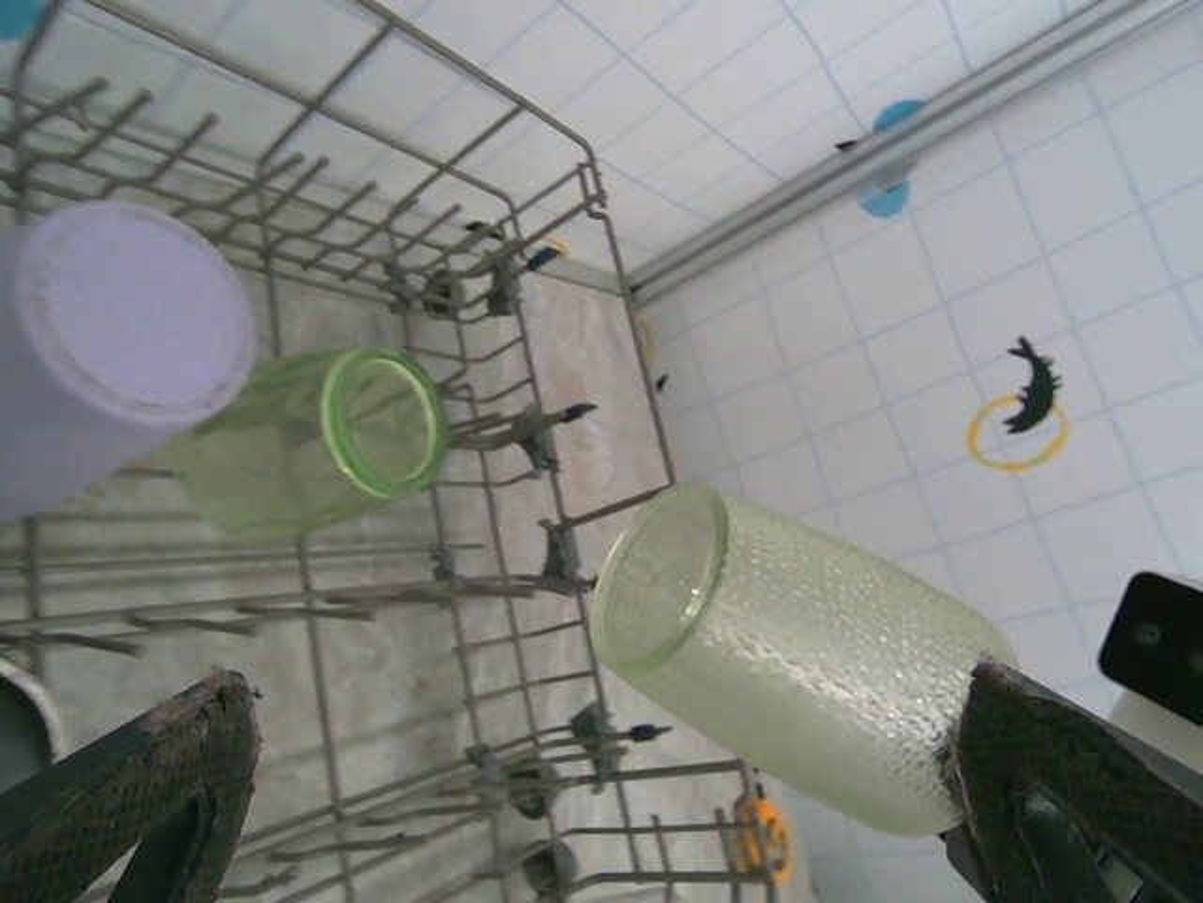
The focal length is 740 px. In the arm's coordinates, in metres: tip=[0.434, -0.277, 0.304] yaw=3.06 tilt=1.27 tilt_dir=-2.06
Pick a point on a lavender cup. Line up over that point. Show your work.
Lavender cup: at (113, 350)
Going straight down, the gripper lands: left of the picture
Gap right in the picture ~ -0.047 m (as if seen from straight overhead; perspective puts the point's pixel right of the landing spot)
Gap up in the picture ~ 0.096 m
Picture right, in the arm's axes = (cos(yaw), sin(yaw)) = (cos(3.06), sin(3.06)) = (-0.997, 0.082)
Picture up, in the arm's axes = (-sin(yaw), cos(yaw)) = (-0.082, -0.997)
Move = gap right * picture right + gap up * picture up = -0.047 * (-0.997, 0.082) + 0.096 * (-0.082, -0.997) = (0.039, -0.100) m
Target = tip + move = (0.434, -0.277) + (0.039, -0.100) = (0.473, -0.377) m
Length of the move = sqrt(0.039**2 + (-0.100)**2) = 0.107 m
Lined up before moving (within 0.02 m)? 0.107 >= 0.02, so no
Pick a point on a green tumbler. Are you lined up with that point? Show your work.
Green tumbler: at (320, 443)
Going straight down, the gripper lands: left of the picture
Gap right in the picture ~ 0.033 m
Gap up in the picture ~ 0.131 m
Picture right, in the arm's axes = (cos(yaw), sin(yaw)) = (cos(3.06), sin(3.06)) = (-0.997, 0.082)
Picture up, in the arm's axes = (-sin(yaw), cos(yaw)) = (-0.082, -0.997)
Move = gap right * picture right + gap up * picture up = 0.033 * (-0.997, 0.082) + 0.131 * (-0.082, -0.997) = (-0.044, -0.128) m
Target = tip + move = (0.434, -0.277) + (-0.044, -0.128) = (0.390, -0.405) m
Length of the move = sqrt((-0.044)**2 + (-0.128)**2) = 0.135 m
Lined up (within 0.02 m)? 0.135 >= 0.02, so no
